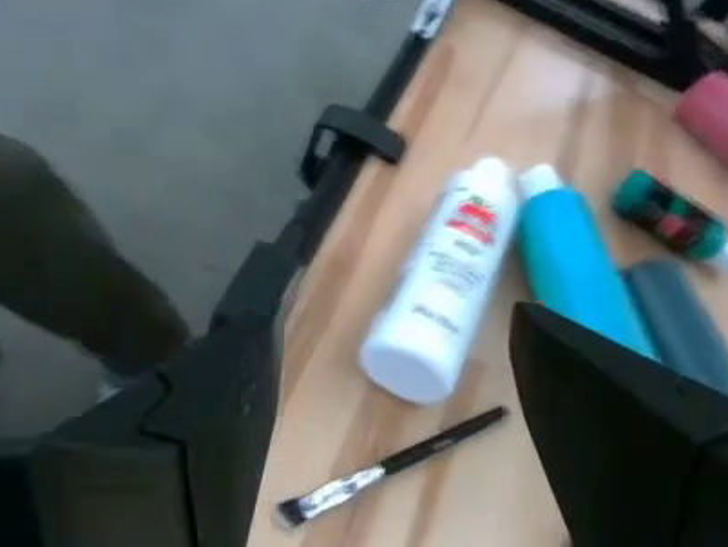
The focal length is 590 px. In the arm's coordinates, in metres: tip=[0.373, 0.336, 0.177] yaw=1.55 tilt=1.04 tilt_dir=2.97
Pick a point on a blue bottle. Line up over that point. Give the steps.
Blue bottle: at (573, 274)
Going straight down, the gripper lands at: (256, 523)
Gap right in the picture ≈ 0.162 m
Gap up in the picture ≈ 0.130 m
Picture right, in the arm's axes = (cos(yaw), sin(yaw)) = (cos(1.55), sin(1.55)) = (0.021, 1.000)
Picture up, in the arm's axes = (-sin(yaw), cos(yaw)) = (-1.000, 0.021)
Move = gap right * picture right + gap up * picture up = 0.162 * (0.021, 1.000) + 0.130 * (-1.000, 0.021) = (-0.127, 0.165) m
Target = tip + move = (0.373, 0.336) + (-0.127, 0.165) = (0.246, 0.501) m
Distance to move = sqrt((-0.127)^2 + 0.165^2) = 0.208 m
Already lined up (within 0.02 m)? 0.208 >= 0.02, so no
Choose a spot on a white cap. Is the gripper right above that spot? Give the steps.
White cap: at (542, 178)
Going straight down, the gripper lands at: (256, 523)
Gap right in the picture ≈ 0.159 m
Gap up in the picture ≈ 0.202 m
Picture right, in the arm's axes = (cos(yaw), sin(yaw)) = (cos(1.55), sin(1.55)) = (0.021, 1.000)
Picture up, in the arm's axes = (-sin(yaw), cos(yaw)) = (-1.000, 0.021)
Move = gap right * picture right + gap up * picture up = 0.159 * (0.021, 1.000) + 0.202 * (-1.000, 0.021) = (-0.199, 0.163) m
Target = tip + move = (0.373, 0.336) + (-0.199, 0.163) = (0.174, 0.499) m
Distance to move = sqrt((-0.199)^2 + 0.163^2) = 0.257 m
Lined up (within 0.02 m)? 0.257 >= 0.02, so no
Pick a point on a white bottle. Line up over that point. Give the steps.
White bottle: at (417, 346)
Going straight down, the gripper lands at: (256, 523)
Gap right in the picture ≈ 0.062 m
Gap up in the picture ≈ 0.069 m
Picture right, in the arm's axes = (cos(yaw), sin(yaw)) = (cos(1.55), sin(1.55)) = (0.021, 1.000)
Picture up, in the arm's axes = (-sin(yaw), cos(yaw)) = (-1.000, 0.021)
Move = gap right * picture right + gap up * picture up = 0.062 * (0.021, 1.000) + 0.069 * (-1.000, 0.021) = (-0.068, 0.063) m
Target = tip + move = (0.373, 0.336) + (-0.068, 0.063) = (0.305, 0.399) m
Distance to move = sqrt((-0.068)^2 + 0.063^2) = 0.093 m
Already lined up (within 0.02 m)? 0.093 >= 0.02, so no
